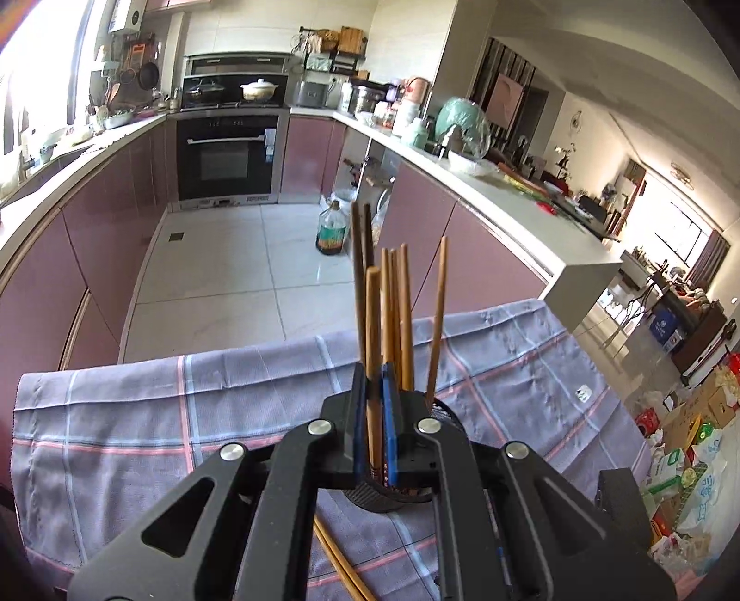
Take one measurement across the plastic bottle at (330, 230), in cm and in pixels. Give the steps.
Actual size ≈ 33.8 cm
Opposite edges: (327, 254), (336, 200)
Size in pixels = √((336 − 327)² + (254 − 200)²) = 55 px
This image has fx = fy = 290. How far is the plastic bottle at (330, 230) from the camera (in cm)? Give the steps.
Depth = focal length × actual size / size in pixels = 290 × 33.8 / 55 = 178.2 cm
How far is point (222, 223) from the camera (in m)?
1.786
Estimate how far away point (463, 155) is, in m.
1.017
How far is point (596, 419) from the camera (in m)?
0.333
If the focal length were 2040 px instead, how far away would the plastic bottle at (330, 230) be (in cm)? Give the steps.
Depth = focal length × actual size / size in pixels = 2040 × 33.8 / 55 = 1253.7 cm
